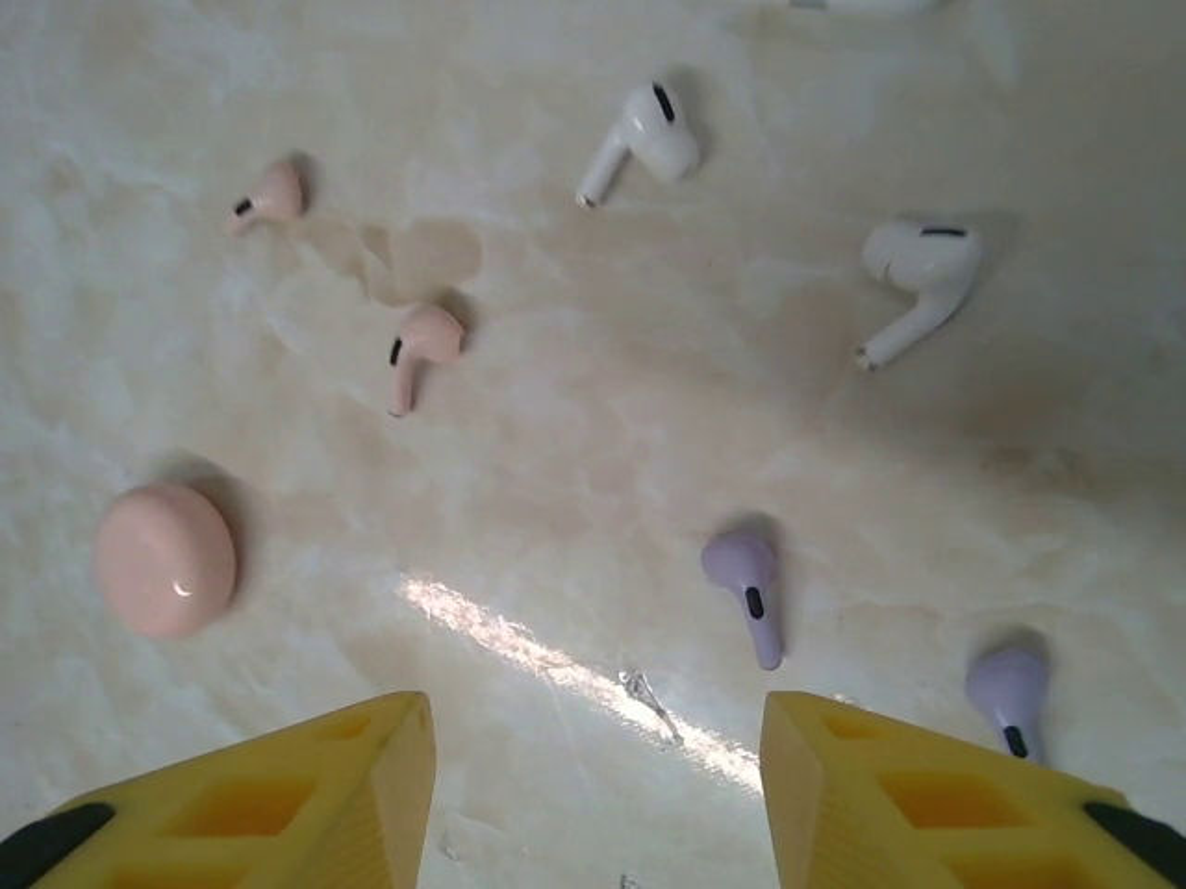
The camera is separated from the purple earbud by 16.3cm.
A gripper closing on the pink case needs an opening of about 4.7cm.
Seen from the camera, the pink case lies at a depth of 22.0cm.
